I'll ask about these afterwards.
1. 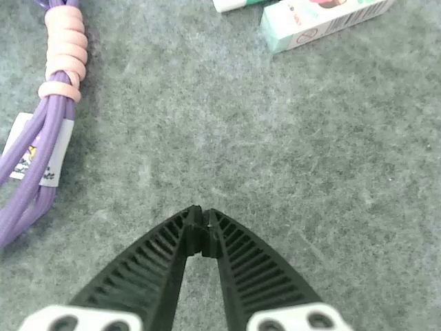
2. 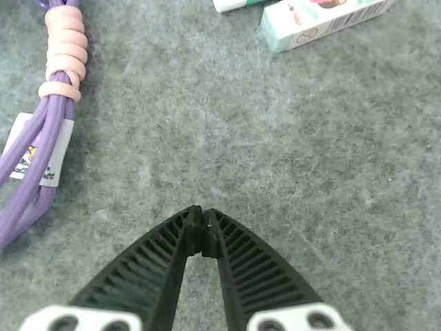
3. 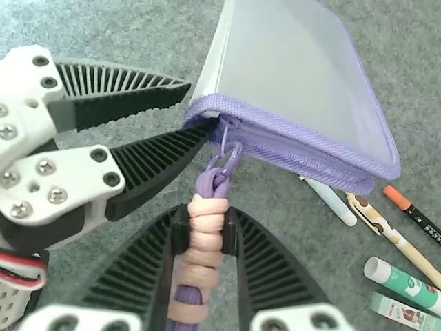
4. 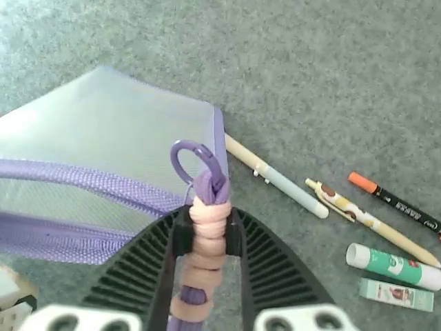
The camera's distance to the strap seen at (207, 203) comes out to 5.1 inches.
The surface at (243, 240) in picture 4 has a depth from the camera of 4.3 inches.
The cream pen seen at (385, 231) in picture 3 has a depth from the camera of 11.5 inches.
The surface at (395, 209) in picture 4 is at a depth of 11.7 inches.
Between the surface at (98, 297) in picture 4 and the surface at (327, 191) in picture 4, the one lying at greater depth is the surface at (327, 191) in picture 4.
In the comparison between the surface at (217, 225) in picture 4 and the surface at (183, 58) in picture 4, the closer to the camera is the surface at (217, 225) in picture 4.
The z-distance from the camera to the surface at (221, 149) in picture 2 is 6.2 inches.
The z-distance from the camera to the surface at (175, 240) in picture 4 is 4.5 inches.
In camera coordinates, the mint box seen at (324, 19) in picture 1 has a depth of 6.1 inches.
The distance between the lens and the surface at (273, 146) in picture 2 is 6.2 inches.
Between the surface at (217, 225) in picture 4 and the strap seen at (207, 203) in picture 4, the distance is 0.4 inches.
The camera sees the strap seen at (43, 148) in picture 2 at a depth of 5.6 inches.
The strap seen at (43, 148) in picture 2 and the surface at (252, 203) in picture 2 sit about 3.9 inches from each other.
